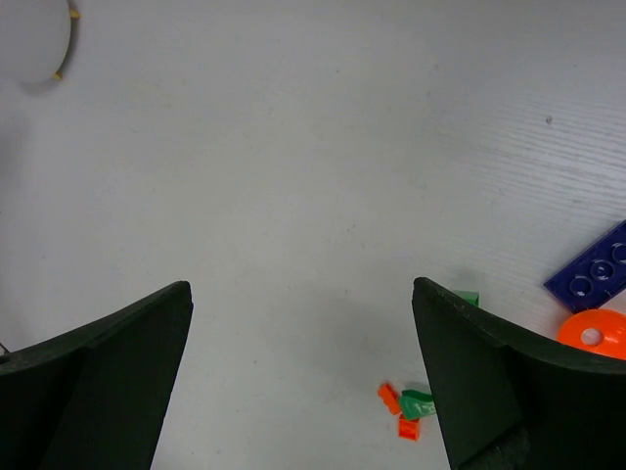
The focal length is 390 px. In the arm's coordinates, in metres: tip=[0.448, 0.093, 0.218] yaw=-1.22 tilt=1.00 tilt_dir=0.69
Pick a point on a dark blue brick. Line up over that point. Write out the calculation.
Dark blue brick: pixel (592, 279)
Where the gripper would land: (417, 268)
Offset right in the picture ≈ 0.117 m
Offset up in the picture ≈ -0.007 m
Picture right, in the arm's axes = (cos(yaw), sin(yaw)) = (cos(-1.22), sin(-1.22)) = (0.344, -0.939)
Picture up, in the arm's axes = (-sin(yaw), cos(yaw)) = (0.939, 0.344)
Move = offset right × picture right + offset up × picture up = 0.117 × (0.344, -0.939) + (-0.007) × (0.939, 0.344) = (0.034, -0.112) m
Goal = tip + move = (0.448, 0.093) + (0.034, -0.112) = (0.482, -0.019) m
Length of the move = √(0.034² + (-0.112)²) = 0.117 m
Lined up to begin with (within 0.02 m)? 0.117 ≥ 0.02, so no
